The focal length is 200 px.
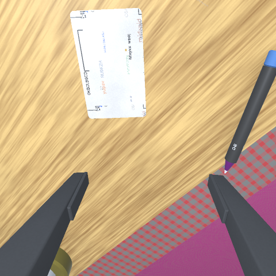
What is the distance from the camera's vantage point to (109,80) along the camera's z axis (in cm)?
17.5

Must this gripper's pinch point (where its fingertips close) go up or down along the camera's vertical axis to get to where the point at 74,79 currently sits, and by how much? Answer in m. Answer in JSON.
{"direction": "up", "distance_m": 0.076}

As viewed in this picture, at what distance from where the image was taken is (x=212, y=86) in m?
0.174

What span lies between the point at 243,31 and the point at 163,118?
9.4cm

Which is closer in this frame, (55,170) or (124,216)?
(55,170)

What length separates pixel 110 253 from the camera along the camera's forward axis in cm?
28.5

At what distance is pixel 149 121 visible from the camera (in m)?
0.191

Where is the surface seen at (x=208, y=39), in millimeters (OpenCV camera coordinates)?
(56, -78, 157)

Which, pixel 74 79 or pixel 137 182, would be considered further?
pixel 137 182

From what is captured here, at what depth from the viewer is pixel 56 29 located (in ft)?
0.526

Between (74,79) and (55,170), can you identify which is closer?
(74,79)

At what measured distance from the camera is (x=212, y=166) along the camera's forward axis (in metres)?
0.211

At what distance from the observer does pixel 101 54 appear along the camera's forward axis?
0.166 meters

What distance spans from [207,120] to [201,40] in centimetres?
6.8

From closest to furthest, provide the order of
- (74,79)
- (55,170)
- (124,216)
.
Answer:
(74,79)
(55,170)
(124,216)

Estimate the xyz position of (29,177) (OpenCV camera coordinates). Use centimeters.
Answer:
(-11.8, 4.3, 22.8)

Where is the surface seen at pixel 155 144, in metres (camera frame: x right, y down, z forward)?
(0.018, 0.007, 0.202)

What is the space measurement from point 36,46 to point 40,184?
144 millimetres

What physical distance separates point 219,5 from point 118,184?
190mm

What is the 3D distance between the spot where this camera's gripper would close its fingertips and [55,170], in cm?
13.4

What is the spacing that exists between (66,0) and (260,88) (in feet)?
0.542

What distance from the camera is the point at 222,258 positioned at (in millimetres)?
1436

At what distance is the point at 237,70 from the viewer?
0.166 m

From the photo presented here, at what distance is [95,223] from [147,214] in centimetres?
6.7

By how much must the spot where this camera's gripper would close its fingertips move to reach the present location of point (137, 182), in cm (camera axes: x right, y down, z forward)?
(-0.7, 2.3, 9.6)

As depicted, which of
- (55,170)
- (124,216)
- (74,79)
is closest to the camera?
(74,79)
